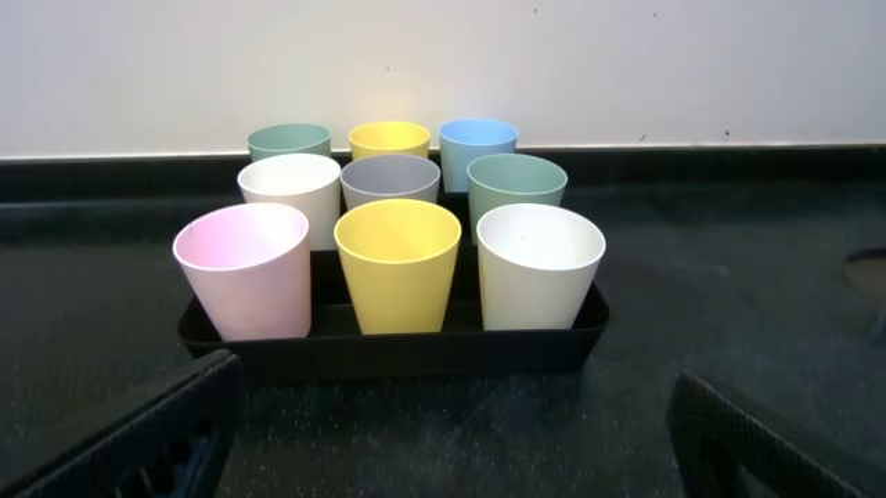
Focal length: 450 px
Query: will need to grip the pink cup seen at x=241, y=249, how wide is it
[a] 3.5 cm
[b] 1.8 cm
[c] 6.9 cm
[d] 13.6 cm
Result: [c] 6.9 cm
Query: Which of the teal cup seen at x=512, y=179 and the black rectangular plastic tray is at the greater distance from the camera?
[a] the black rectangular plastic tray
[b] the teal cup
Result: [b] the teal cup
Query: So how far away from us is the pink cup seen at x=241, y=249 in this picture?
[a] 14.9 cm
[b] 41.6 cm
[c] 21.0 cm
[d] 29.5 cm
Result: [d] 29.5 cm
